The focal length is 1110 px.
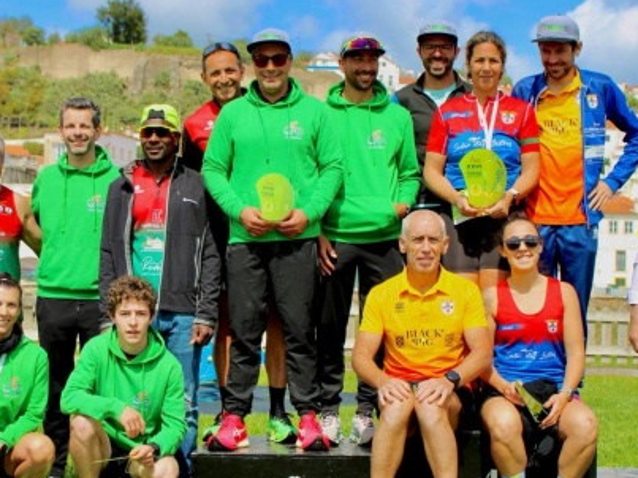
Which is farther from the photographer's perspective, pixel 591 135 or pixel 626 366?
pixel 626 366

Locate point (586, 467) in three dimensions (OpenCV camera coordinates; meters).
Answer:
(1.27, 1.09, 5.31)

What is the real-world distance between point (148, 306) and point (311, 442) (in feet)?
3.61

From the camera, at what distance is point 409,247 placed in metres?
5.41

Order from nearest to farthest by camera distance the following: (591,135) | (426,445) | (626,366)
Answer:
(426,445), (591,135), (626,366)

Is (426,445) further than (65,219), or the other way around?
(65,219)

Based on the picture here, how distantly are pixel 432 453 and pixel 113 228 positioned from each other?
2.04m

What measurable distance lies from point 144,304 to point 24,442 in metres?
0.88

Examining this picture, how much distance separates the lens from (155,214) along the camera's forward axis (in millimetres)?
5870

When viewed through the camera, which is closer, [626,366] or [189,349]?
[189,349]

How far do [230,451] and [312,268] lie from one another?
3.39 ft

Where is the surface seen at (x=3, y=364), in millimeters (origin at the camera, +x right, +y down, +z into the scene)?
(-1571, 627, 5503)

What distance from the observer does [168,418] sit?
542 centimetres

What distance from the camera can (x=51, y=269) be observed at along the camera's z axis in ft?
20.2

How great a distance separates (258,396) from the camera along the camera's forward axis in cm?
1088

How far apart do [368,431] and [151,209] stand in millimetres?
1634

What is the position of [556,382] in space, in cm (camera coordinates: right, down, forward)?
(116, 70, 546)

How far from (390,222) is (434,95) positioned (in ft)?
2.96

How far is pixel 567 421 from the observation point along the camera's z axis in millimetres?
5254

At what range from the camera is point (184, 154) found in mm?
6559

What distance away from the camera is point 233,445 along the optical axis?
18.6 ft

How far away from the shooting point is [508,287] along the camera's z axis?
5.59m

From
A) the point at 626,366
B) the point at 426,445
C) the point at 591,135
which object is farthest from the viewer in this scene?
the point at 626,366
